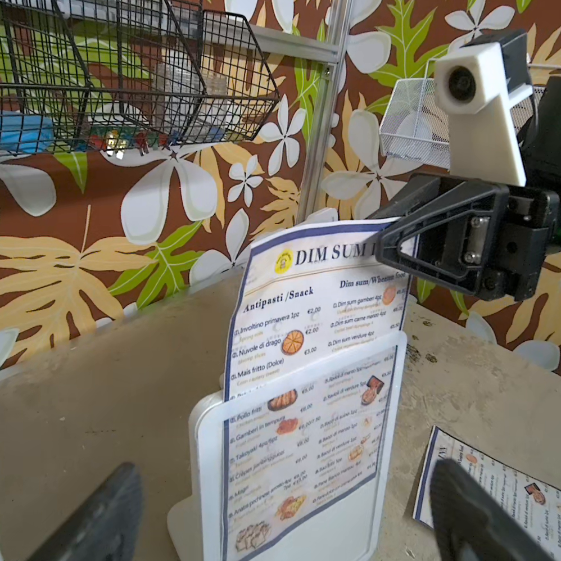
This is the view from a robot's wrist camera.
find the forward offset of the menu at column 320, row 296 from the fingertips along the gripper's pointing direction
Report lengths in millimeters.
121 millimeters.
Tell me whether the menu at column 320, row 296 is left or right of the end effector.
Right.
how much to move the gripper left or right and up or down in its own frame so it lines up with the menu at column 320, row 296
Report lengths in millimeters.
Right: 17 millimeters, then down: 21 millimeters.
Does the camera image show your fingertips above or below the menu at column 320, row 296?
Below.
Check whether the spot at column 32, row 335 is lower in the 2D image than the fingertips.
No.
